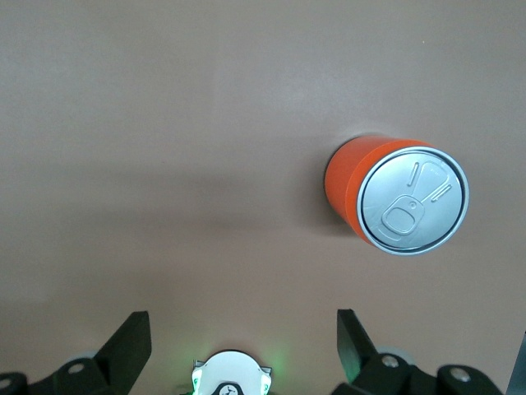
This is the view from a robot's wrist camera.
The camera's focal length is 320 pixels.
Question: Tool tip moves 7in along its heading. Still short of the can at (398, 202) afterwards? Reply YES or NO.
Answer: YES.

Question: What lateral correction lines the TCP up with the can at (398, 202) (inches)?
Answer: Right 8.2in.

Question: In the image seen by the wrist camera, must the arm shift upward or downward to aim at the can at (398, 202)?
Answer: Up.

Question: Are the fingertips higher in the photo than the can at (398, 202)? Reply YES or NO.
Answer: NO.

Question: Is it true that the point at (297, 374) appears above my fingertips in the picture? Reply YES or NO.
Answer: NO.

